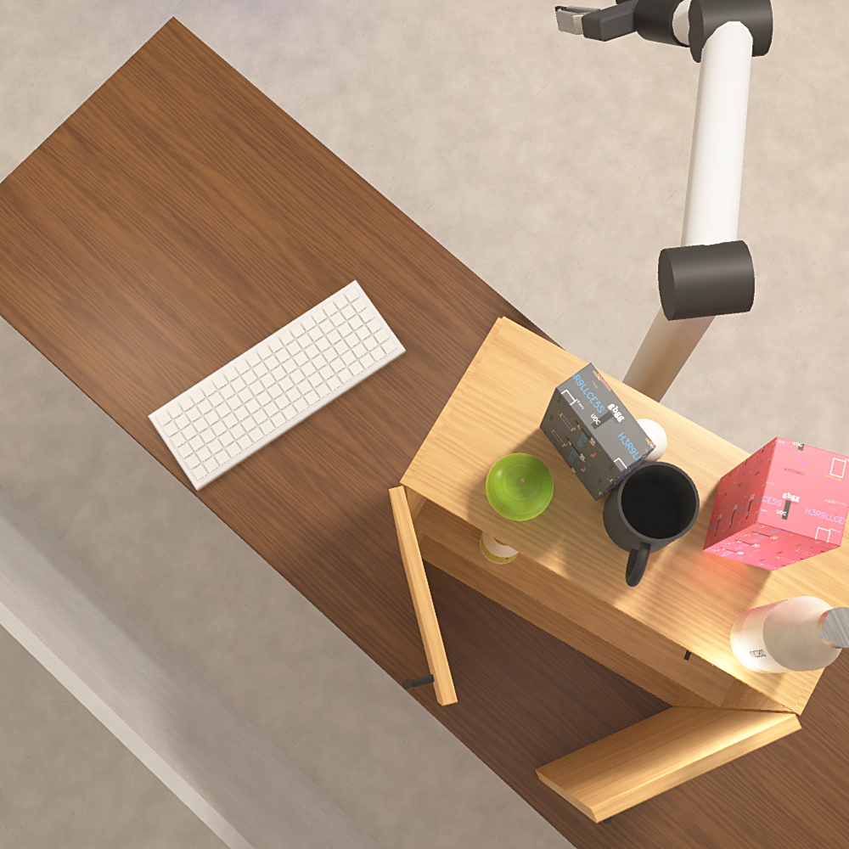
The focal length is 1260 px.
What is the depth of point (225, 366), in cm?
180.7
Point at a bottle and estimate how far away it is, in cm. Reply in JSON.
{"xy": [790, 635], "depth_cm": 99.4}
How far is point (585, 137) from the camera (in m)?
2.833
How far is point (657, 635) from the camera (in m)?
1.444
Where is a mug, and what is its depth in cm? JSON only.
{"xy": [649, 512], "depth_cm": 117.5}
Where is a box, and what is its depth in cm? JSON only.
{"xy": [780, 506], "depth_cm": 98.2}
